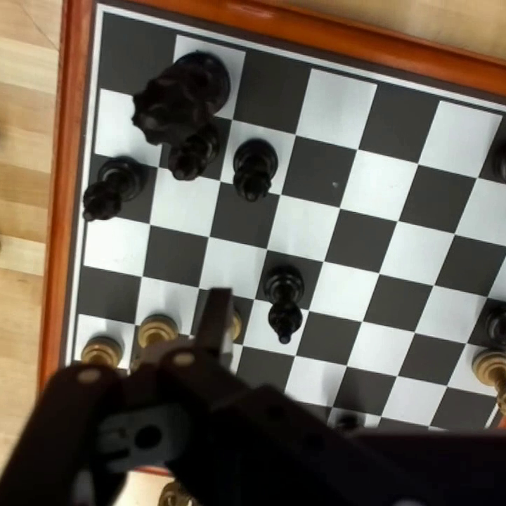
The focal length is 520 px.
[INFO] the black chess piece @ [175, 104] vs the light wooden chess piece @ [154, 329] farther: the light wooden chess piece
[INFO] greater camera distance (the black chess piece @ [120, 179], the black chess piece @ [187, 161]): the black chess piece @ [120, 179]
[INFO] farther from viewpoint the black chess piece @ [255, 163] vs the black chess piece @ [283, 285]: the black chess piece @ [283, 285]
